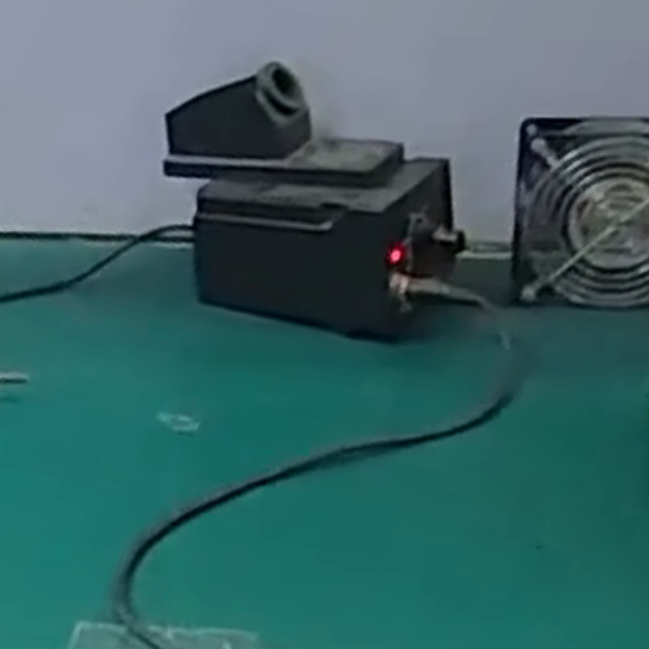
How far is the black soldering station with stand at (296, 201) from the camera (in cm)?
88.8
